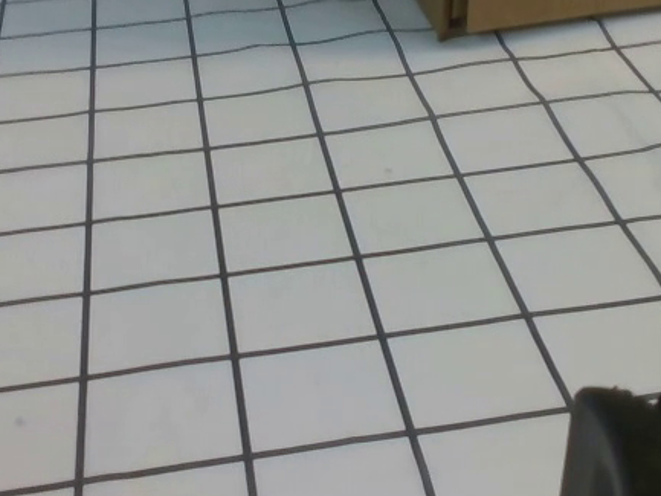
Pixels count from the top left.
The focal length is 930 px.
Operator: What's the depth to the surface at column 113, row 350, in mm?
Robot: 296 mm
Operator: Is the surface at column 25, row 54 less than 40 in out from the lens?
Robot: Yep
